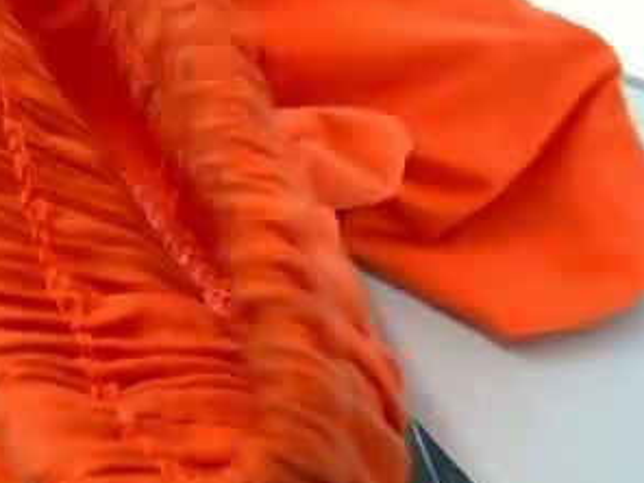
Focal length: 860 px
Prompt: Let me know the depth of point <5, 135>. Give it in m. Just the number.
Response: 0.073

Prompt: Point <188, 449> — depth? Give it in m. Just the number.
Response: 0.060

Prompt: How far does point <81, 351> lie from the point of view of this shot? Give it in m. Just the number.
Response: 0.065

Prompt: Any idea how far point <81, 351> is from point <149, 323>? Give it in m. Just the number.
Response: 0.006

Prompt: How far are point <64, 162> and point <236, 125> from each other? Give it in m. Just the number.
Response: 0.017

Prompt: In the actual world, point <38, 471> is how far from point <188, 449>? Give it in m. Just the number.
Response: 0.011

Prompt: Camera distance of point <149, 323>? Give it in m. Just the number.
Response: 0.067

